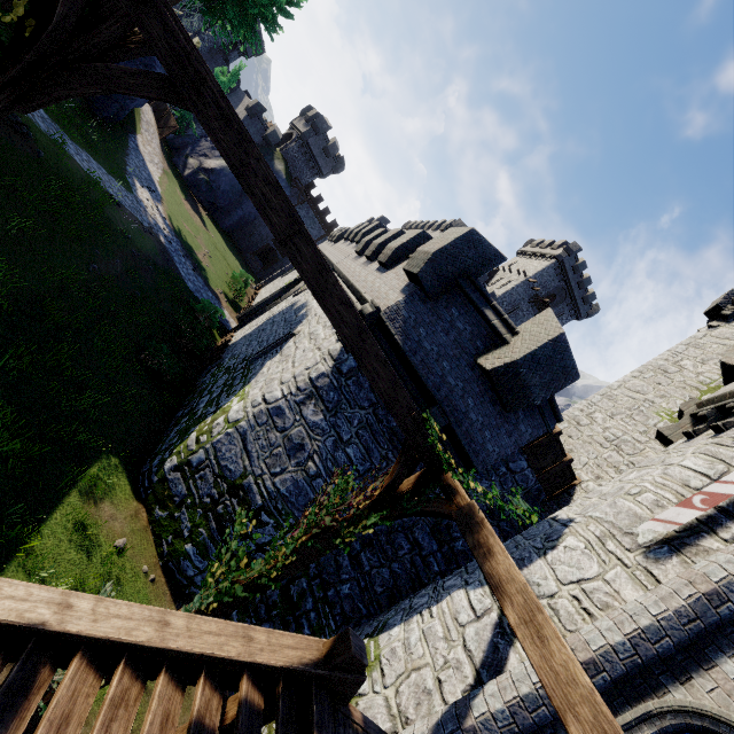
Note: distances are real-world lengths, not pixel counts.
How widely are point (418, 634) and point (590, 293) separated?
188 feet

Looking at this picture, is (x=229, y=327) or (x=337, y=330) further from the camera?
(x=229, y=327)

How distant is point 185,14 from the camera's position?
2420 cm

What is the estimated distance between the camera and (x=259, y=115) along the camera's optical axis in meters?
43.1

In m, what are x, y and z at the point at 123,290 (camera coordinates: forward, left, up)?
(15.59, 10.35, 3.24)

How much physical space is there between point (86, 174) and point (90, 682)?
64.0ft

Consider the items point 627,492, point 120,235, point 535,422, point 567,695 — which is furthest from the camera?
point 120,235

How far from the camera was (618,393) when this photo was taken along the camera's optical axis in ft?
44.7

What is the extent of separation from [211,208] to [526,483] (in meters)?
42.9

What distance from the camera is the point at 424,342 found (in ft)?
30.7

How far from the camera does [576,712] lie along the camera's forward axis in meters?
2.66

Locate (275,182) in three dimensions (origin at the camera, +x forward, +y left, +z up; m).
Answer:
(3.69, 0.92, 1.85)

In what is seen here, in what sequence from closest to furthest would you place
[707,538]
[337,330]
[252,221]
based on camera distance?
[337,330]
[707,538]
[252,221]

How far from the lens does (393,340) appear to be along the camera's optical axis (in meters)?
9.59

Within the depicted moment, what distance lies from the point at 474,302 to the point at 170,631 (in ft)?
27.4

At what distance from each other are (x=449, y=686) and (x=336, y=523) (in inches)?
150

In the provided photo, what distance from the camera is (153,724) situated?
3223 mm

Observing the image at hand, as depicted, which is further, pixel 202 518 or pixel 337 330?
pixel 202 518

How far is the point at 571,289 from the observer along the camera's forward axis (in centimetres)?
5247

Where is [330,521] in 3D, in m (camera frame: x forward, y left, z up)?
(5.36, 0.53, -2.25)

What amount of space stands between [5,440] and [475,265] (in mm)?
11529

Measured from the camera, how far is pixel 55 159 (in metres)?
13.2

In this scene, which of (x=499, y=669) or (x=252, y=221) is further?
(x=252, y=221)
